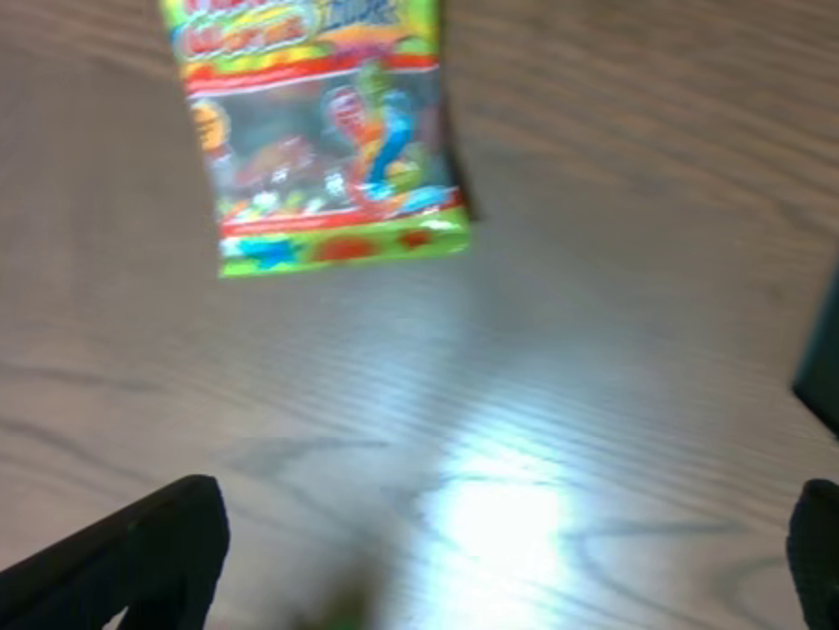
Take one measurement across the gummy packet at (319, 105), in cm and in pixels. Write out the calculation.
Physical size ≈ 12.8 cm
Opposite edges: (194, 122), (440, 90)
Size in the image = √((440 - 194)² + (122 - 90)²) = 248 px
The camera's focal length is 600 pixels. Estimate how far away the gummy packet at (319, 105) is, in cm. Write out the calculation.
Distance = focal length · physical size / size in the image = 600 · 12.8 / 248 = 31.0 cm
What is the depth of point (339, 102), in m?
0.295
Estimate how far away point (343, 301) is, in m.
0.348
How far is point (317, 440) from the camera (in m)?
0.371
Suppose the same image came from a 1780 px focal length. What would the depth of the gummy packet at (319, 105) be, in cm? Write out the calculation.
Distance = focal length · physical size / size in the image = 1780 · 12.8 / 248 = 91.9 cm
